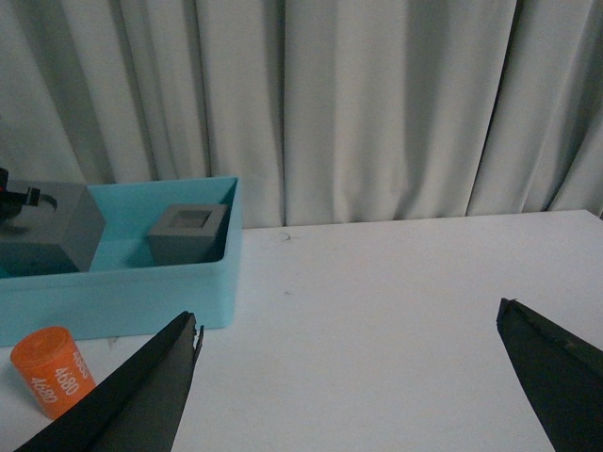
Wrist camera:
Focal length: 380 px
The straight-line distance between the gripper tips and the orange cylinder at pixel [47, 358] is 32.8cm.
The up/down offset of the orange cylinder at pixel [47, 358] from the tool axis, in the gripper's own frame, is 18.6cm down.
